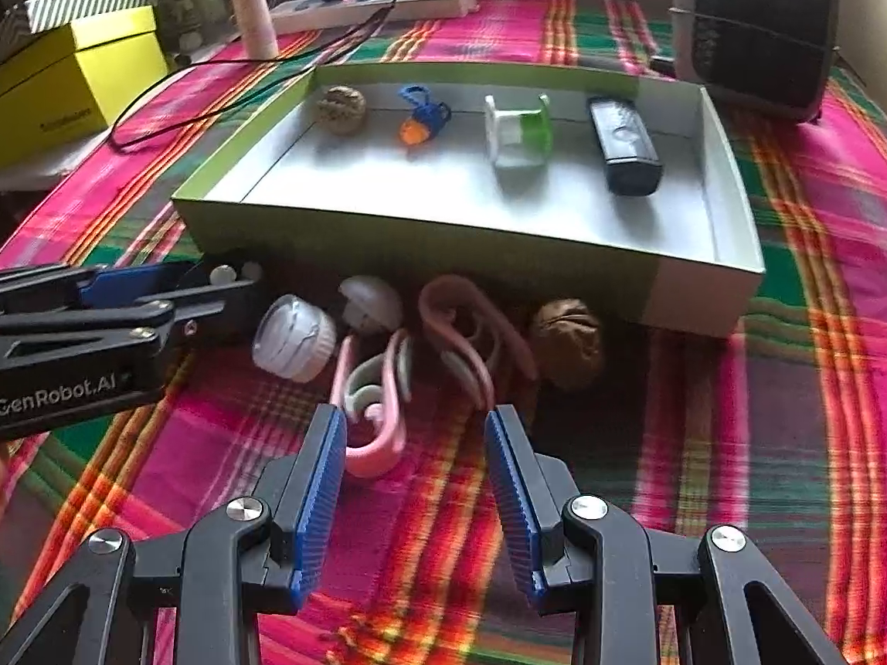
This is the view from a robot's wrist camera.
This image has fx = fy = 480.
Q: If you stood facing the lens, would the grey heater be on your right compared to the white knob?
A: No.
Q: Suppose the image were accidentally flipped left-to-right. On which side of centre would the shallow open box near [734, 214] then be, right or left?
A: Left.
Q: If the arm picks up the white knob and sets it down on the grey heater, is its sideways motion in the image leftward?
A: No.
